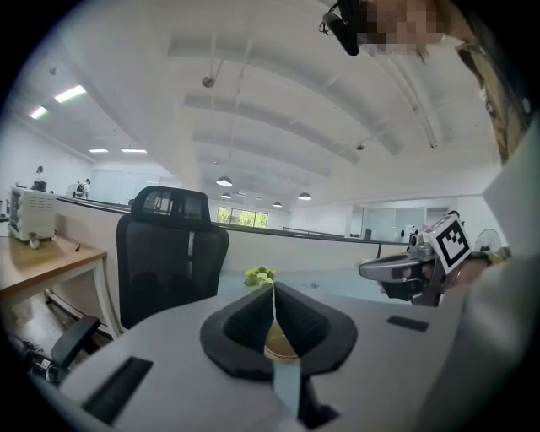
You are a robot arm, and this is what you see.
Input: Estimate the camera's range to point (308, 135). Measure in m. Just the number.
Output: 3.0
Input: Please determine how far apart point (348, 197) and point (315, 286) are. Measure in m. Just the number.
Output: 4.4
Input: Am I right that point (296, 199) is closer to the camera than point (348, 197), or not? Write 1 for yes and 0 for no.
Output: 0
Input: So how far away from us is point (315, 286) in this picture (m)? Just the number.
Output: 0.4
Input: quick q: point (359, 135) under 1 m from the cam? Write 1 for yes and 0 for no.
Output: 0
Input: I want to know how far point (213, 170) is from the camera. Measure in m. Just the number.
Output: 4.8
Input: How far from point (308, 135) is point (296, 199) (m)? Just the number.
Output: 3.3
